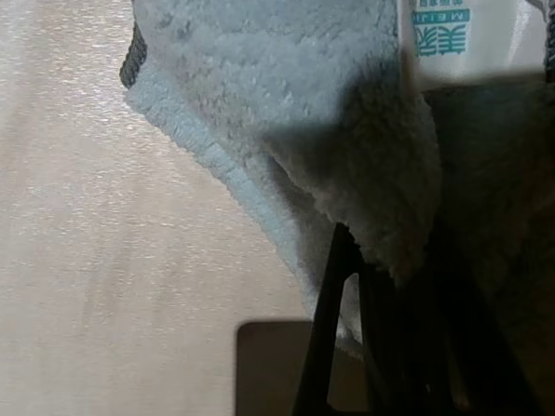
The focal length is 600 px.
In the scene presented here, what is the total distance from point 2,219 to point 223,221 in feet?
0.215

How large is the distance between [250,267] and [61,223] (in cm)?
5.8

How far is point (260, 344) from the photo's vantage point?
0.191m

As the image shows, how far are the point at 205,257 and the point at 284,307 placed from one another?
1.14 inches

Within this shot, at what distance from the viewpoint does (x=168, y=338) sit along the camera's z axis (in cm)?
19.2

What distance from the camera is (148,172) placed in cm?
18.8

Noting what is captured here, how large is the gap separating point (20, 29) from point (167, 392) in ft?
0.380

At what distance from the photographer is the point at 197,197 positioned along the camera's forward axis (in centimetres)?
18.8

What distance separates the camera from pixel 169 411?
7.62 inches

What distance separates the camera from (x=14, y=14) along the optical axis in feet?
0.609

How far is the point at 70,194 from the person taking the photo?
0.622 feet

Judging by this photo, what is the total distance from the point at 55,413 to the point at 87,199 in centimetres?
6.9

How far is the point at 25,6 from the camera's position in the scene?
0.185 meters

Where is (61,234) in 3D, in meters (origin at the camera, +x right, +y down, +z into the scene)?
(-0.064, 0.008, 0.191)

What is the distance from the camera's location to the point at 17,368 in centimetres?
19.4

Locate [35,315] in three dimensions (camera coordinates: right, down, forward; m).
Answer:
(-0.073, 0.034, 0.193)

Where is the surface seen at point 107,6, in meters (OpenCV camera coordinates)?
(-0.048, -0.057, 0.184)

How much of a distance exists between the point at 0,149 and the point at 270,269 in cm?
8.7
